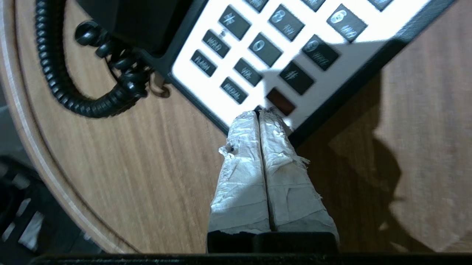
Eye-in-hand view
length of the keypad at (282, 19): 0.014 m
